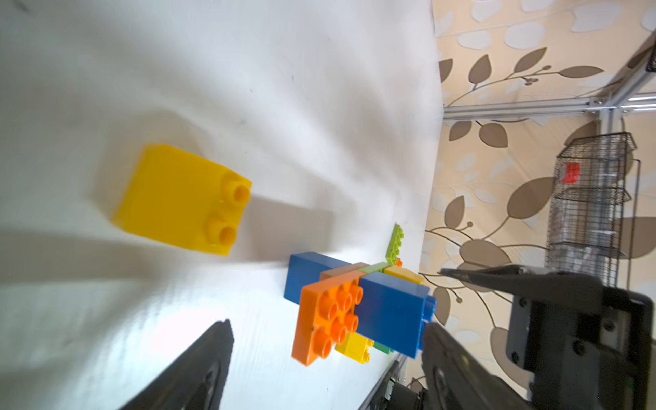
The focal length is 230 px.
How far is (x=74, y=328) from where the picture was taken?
79mm

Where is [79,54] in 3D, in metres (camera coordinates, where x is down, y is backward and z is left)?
(-0.044, -0.071, 0.078)

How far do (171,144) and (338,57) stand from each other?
0.505 ft

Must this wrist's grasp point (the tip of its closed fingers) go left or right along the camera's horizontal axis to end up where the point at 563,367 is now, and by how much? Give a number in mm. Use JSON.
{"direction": "right", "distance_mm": 157}

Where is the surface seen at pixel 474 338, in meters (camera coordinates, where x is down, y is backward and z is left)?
(0.382, -0.692, -0.446)

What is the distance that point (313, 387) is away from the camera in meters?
0.23

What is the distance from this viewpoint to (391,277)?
0.16 metres

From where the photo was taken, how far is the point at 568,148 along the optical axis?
1.941 feet

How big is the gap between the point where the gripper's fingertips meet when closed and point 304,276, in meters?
0.07

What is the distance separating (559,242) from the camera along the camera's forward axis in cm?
55.4

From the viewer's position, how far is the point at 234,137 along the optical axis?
120 millimetres

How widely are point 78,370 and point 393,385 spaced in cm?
56.9

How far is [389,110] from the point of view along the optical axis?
0.32m

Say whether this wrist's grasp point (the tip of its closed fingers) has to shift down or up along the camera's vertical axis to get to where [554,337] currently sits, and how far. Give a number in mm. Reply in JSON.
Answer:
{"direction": "down", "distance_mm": 40}

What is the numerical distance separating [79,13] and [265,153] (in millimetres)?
83

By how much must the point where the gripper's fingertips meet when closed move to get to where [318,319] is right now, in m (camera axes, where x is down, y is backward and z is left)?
(-0.001, -0.009, 0.004)

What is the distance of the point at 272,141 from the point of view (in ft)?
0.47

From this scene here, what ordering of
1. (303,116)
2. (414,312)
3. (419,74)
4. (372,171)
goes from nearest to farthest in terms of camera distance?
1. (414,312)
2. (303,116)
3. (372,171)
4. (419,74)

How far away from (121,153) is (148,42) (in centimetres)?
4.0

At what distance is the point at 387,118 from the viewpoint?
1.039 feet

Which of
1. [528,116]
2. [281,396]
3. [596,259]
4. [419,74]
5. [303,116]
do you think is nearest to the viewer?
[303,116]

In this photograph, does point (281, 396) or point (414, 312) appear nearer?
point (414, 312)

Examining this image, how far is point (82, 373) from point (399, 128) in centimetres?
38.7

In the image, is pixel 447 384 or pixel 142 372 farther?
pixel 142 372

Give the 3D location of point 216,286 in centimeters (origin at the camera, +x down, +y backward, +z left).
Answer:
(4.2, -12.4, 6.0)

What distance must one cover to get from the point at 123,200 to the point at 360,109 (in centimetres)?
21.1

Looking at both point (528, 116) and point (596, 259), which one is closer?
point (596, 259)
